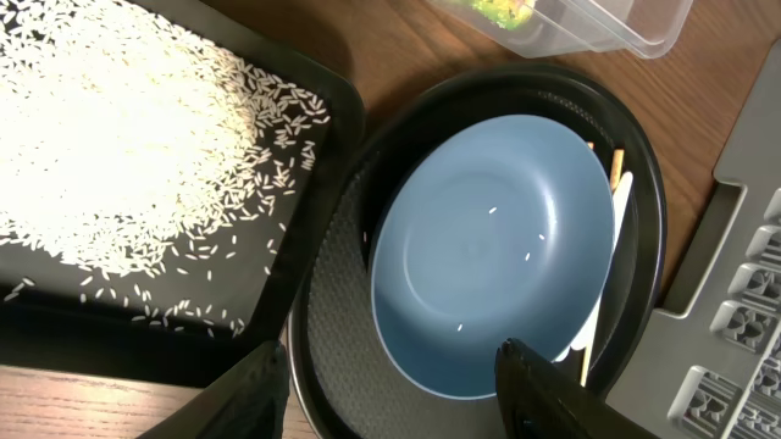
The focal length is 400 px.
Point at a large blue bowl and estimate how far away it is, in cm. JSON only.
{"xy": [492, 251], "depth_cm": 32.1}
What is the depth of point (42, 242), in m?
0.20
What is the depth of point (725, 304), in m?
0.38
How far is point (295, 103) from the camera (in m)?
0.24
